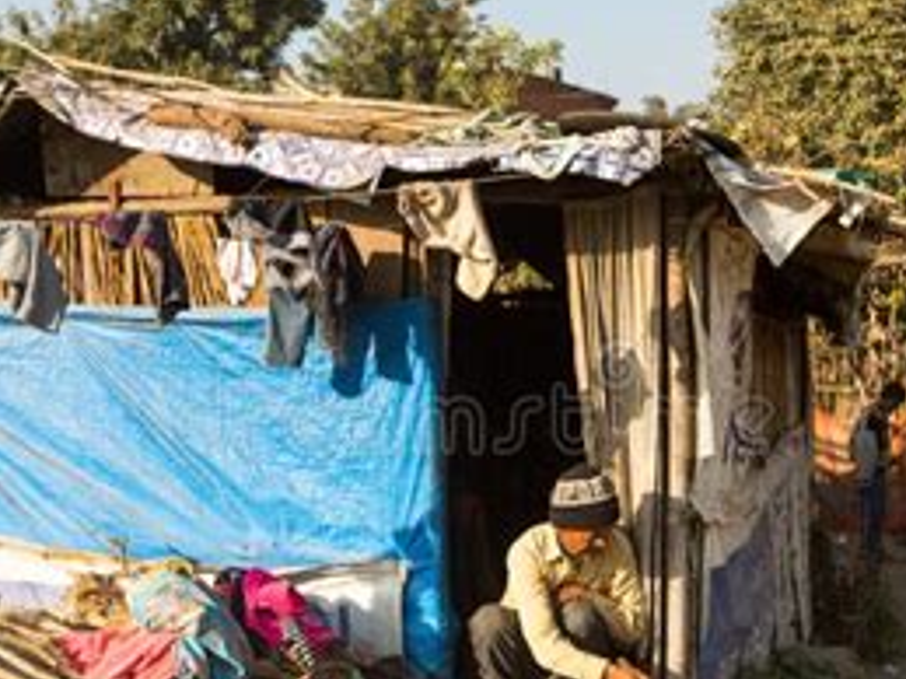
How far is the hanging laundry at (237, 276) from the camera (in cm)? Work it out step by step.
Edges: (231, 238), (245, 305)
Real span ≈ 33.5 cm
Span in the image = √((245 − 231)² + (305 − 238)²) = 68 px
Focal length ≈ 1510 px
Distance from the camera = focal length × real span / span in the image = 1510 × 33.5 / 68 = 743.9 cm
